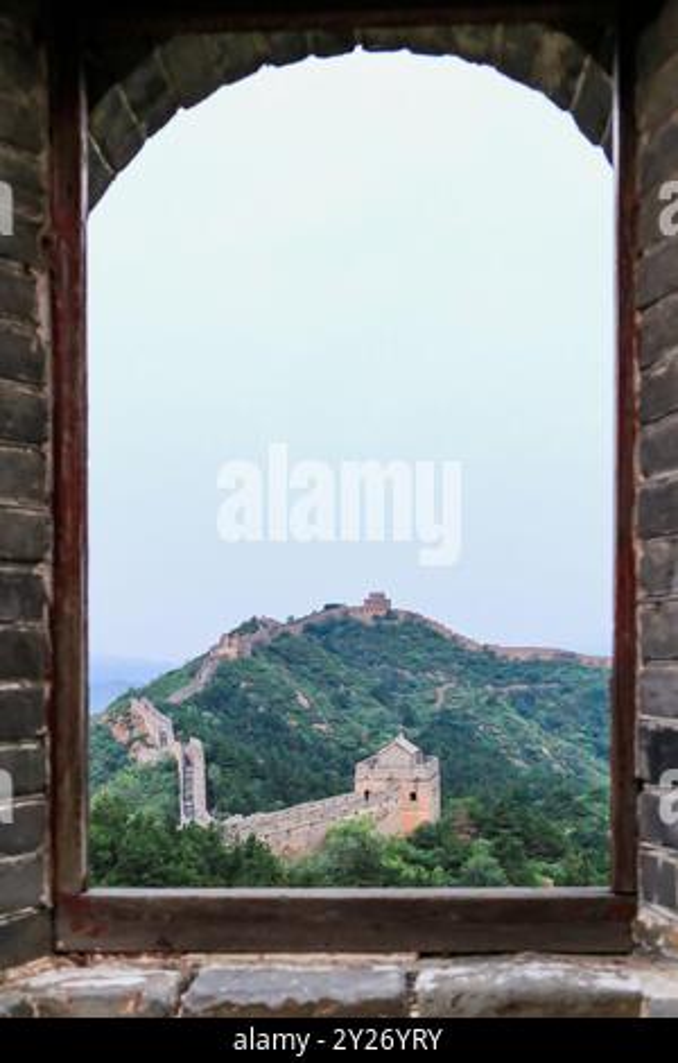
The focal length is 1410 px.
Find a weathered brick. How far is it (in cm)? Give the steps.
Position in the image: (294, 991)
Endpoints: (186, 994), (405, 989)
Size in the image = sqrt((405 - 186)^2 + (994 - 989)^2) = 219 px
Actual size: about 37.0 cm
Depth = focal length * actual size / size in the image = 1410 * 37.0 / 219 = 238.2 cm
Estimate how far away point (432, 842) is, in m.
2.75
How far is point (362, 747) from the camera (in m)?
2.87
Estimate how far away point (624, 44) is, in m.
2.52
